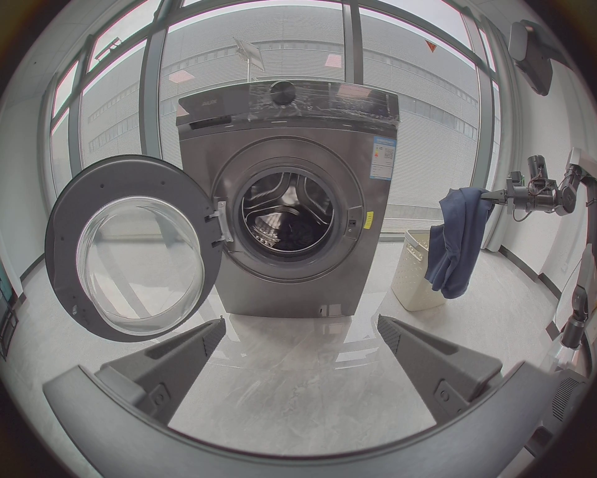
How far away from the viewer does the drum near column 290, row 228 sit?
0.653 m
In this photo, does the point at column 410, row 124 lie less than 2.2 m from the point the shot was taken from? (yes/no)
yes
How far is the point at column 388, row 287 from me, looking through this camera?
0.846 m
